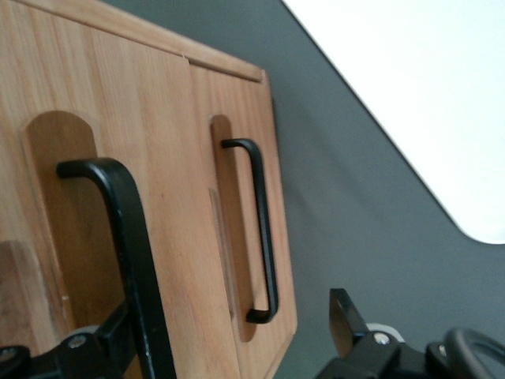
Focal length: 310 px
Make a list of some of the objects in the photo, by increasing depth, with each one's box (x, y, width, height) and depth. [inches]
- wooden cabinet: [0, 0, 296, 378], 5.6 in
- white panel: [284, 0, 221, 244], 11.8 in

